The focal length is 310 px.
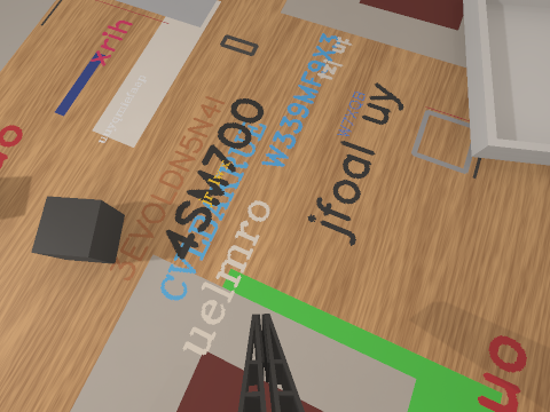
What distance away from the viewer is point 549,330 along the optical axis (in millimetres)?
210

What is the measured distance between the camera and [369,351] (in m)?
0.20

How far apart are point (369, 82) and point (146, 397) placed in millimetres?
275

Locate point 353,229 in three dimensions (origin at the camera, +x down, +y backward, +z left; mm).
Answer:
(16, -221, -53)

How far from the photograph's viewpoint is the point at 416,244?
221mm

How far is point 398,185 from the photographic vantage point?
232 millimetres

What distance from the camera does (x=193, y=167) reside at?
22.9cm

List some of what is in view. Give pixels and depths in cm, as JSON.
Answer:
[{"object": "cube", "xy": [79, 230], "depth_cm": 17.5}, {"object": "tray", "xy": [537, 81], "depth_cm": 26.0}]

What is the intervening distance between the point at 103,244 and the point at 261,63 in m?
0.19

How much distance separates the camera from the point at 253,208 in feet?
0.73

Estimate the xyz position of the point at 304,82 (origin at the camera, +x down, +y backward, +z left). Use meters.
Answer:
(-0.099, -0.255, -0.022)

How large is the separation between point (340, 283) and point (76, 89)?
0.26 m

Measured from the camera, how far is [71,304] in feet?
0.64

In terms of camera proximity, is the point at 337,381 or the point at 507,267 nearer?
the point at 337,381

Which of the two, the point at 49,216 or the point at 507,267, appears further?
the point at 507,267

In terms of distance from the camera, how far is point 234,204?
0.22 meters

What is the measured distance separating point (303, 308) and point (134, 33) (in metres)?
0.27
